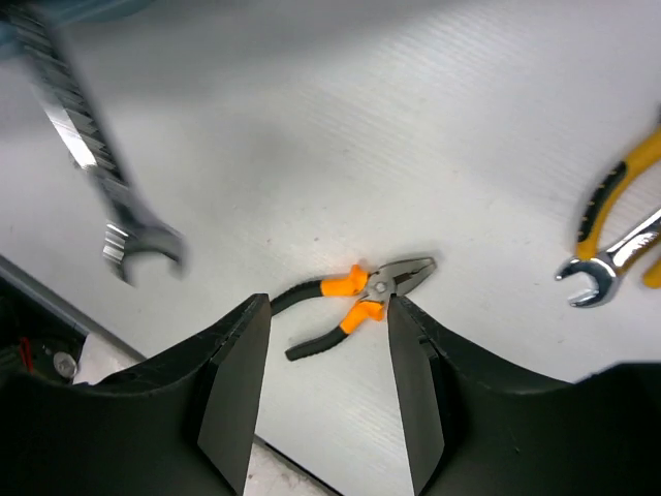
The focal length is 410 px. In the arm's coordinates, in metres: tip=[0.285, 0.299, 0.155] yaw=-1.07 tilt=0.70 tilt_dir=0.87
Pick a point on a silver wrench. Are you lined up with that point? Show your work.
Silver wrench: at (136, 231)
Going straight down, the gripper lands at: (391, 232)
Offset right in the image ~ -0.098 m
Offset up in the image ~ 0.018 m
Image right, in the arm's axes = (cos(yaw), sin(yaw)) = (cos(-1.07), sin(-1.07)) = (0.480, -0.877)
Image up, in the arm's axes = (-sin(yaw), cos(yaw)) = (0.877, 0.480)
Move = offset right * image right + offset up * image up = -0.098 * (0.480, -0.877) + 0.018 * (0.877, 0.480) = (-0.031, 0.095) m
Target = tip + move = (0.285, 0.299) + (-0.031, 0.095) = (0.254, 0.394) m
Distance to move = sqrt((-0.031)**2 + 0.095**2) = 0.100 m
Lined up (within 0.02 m)? 0.100 >= 0.02, so no
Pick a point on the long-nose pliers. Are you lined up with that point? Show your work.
Long-nose pliers: at (398, 278)
Going straight down, the gripper lands at: (391, 232)
Offset right in the image ~ 0.007 m
Offset up in the image ~ -0.031 m
Image right, in the arm's axes = (cos(yaw), sin(yaw)) = (cos(-1.07), sin(-1.07)) = (0.480, -0.877)
Image up, in the arm's axes = (-sin(yaw), cos(yaw)) = (0.877, 0.480)
Move = offset right * image right + offset up * image up = 0.007 * (0.480, -0.877) + (-0.031) * (0.877, 0.480) = (-0.024, -0.021) m
Target = tip + move = (0.285, 0.299) + (-0.024, -0.021) = (0.261, 0.278) m
Distance to move = sqrt((-0.024)**2 + (-0.021)**2) = 0.032 m
Lined up (within 0.02 m)? 0.032 >= 0.02, so no
